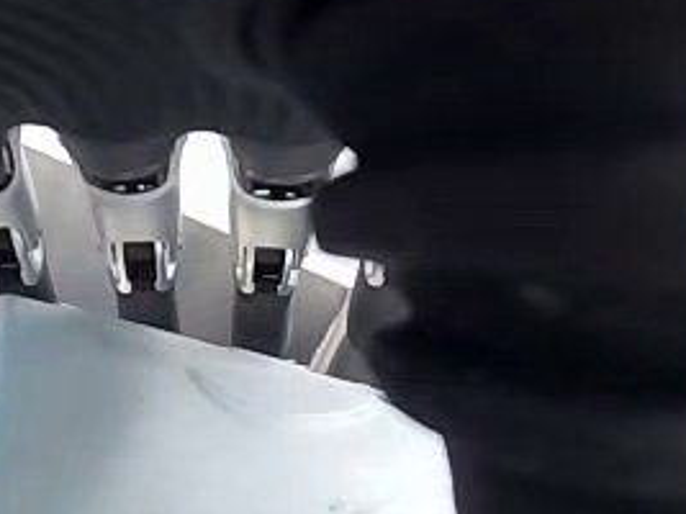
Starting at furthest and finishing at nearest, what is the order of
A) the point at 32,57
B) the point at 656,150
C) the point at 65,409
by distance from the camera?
the point at 65,409 > the point at 32,57 > the point at 656,150

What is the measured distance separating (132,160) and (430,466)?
0.224ft

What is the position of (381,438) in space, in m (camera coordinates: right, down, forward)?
(0.006, 0.027, 0.116)

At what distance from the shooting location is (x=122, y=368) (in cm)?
11.3

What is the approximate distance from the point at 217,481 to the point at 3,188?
64 millimetres

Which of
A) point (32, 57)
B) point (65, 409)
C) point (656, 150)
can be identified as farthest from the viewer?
point (65, 409)

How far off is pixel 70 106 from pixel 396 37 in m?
0.052

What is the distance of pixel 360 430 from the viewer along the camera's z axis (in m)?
0.116

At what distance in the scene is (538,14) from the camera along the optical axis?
0.160ft

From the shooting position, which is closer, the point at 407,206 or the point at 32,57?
the point at 407,206

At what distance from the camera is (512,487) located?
0.059 meters

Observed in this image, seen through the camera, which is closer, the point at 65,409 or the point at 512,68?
the point at 512,68

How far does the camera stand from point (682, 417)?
0.172 feet

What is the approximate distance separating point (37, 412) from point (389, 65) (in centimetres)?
7.6

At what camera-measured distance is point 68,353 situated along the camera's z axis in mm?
113

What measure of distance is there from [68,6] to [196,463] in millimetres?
59

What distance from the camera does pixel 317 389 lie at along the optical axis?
0.120 meters

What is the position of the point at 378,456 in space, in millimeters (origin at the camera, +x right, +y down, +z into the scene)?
(6, 30, 113)

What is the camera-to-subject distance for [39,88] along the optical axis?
90mm

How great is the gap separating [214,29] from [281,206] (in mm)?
86

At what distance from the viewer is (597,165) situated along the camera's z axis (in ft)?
0.166

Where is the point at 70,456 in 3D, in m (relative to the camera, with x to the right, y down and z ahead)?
(-0.037, 0.027, 0.102)

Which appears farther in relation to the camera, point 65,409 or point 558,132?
point 65,409
